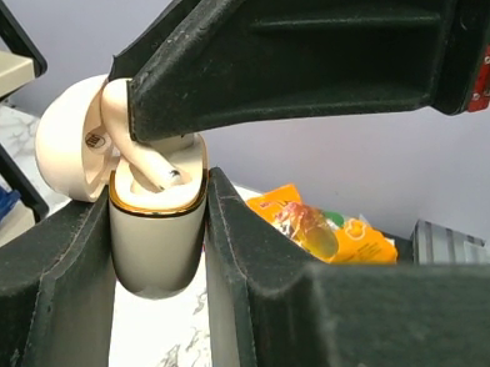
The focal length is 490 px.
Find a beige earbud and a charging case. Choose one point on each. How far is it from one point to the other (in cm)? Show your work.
Beige earbud: at (134, 147), depth ≈ 11.5 cm
Charging case: at (155, 244), depth ≈ 9.0 cm
Offset across the image ≈ 1.7 cm
Depth offset = 11.5 − 9.0 = 2.5 cm
Straight-line distance = √(offset across the image² + depth offset²) = √(1.7² + 2.5²) = 3.0 cm
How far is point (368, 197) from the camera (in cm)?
73.8
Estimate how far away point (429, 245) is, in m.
0.683
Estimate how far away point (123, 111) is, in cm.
11.5
